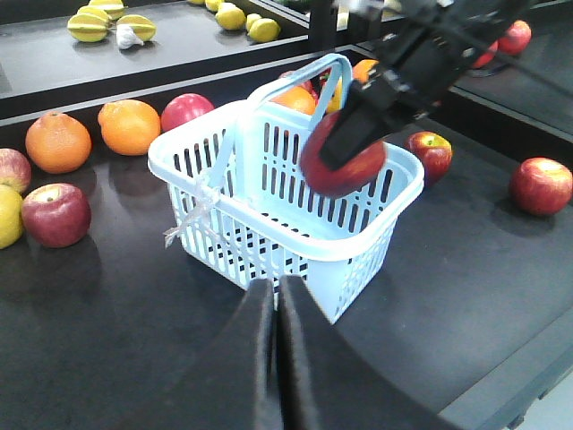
please estimate depth for the surface at (414, 210)
Report lengths in mm. Spell it out. -> Six hundred fifty-six millimetres
How far into the scene is the surface at (228, 93), counting from the camera in mm? Spell it out. -> Eight hundred ninety-seven millimetres
Depth estimate for the surface at (186, 347), please. Report lengths in mm. Spell it out. -> Four hundred sixty-six millimetres
